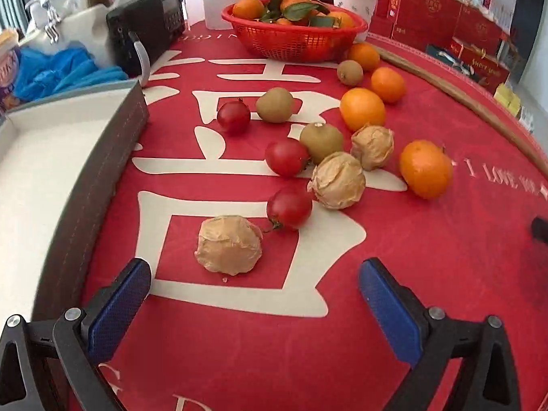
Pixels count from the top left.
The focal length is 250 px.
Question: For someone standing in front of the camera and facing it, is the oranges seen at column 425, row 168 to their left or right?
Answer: left

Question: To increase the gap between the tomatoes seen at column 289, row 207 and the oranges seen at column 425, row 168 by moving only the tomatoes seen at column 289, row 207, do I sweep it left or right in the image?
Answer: left

